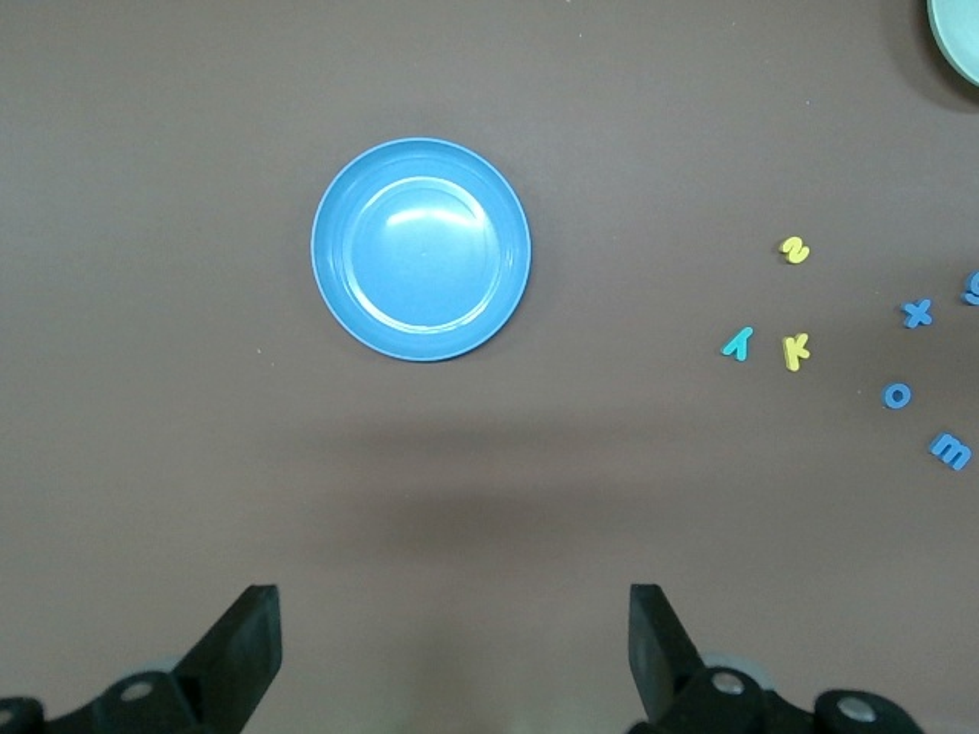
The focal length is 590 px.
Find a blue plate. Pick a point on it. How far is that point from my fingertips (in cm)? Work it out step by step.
Where the fingertips would meet: pixel (457, 597), depth ≈ 16.4 cm
Blue plate: pixel (419, 225), depth ≈ 54.4 cm
Ahead = object depth - fingertip depth = 54.4 - 16.4 = 38.0 cm
Right of the fingertips ≈ -5.8 cm
Down from the fingertips ≈ -19.8 cm
Distance = √(ahead² + right² + down²) = √(38.0² + (-5.8)² + (-19.8)²) = 43.2 cm
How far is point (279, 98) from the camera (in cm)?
53.5
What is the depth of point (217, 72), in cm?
53.1
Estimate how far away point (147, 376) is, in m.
0.572
